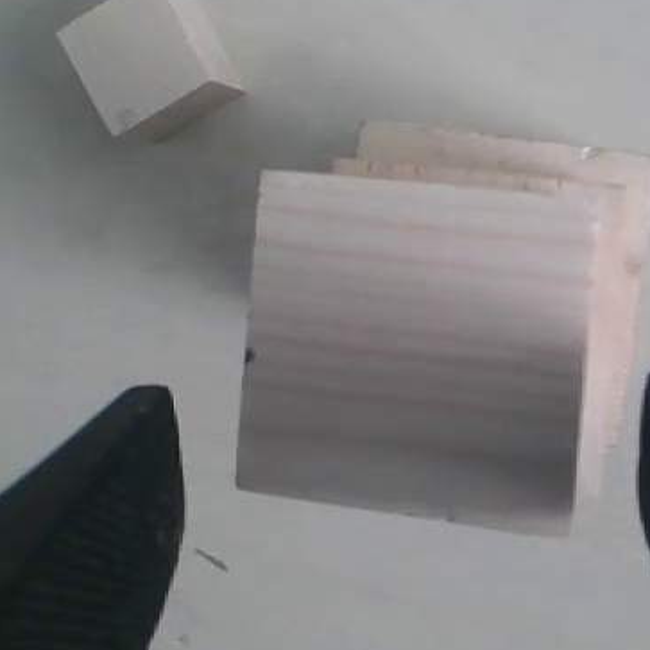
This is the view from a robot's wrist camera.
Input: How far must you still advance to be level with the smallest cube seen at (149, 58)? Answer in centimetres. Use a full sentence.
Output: The gripper's remaining advance to be level with the smallest cube seen at (149, 58) is 19.1 centimetres.
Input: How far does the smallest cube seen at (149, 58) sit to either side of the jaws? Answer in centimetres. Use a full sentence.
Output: The horizontal offset in the image from the tool tip to the smallest cube seen at (149, 58) is 8.1 centimetres left.
